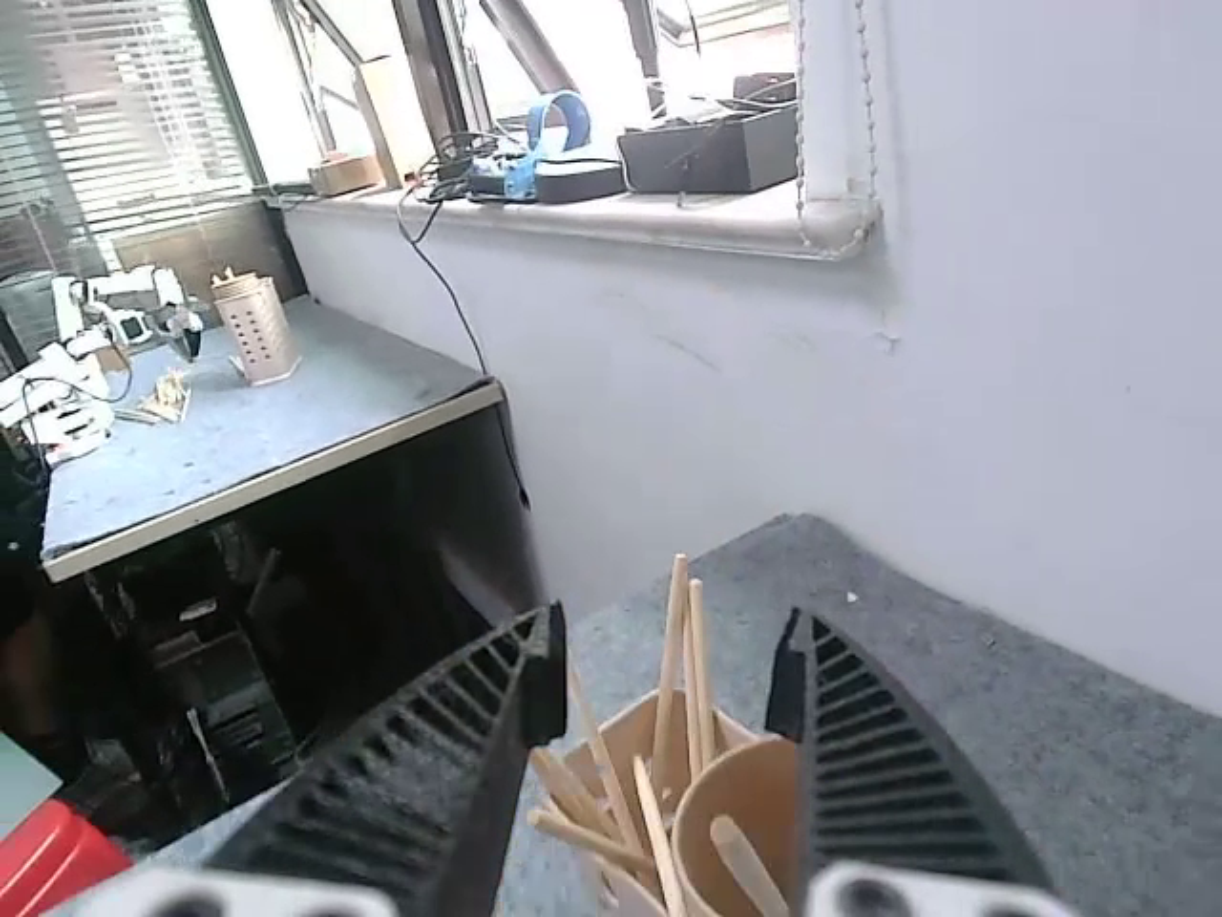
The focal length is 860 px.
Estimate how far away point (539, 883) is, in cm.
44.5
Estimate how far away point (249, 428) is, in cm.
134.3
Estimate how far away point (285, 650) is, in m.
1.639
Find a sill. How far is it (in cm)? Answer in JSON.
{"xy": [745, 224], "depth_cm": 59.9}
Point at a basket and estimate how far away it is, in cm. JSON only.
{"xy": [249, 304], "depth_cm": 150.5}
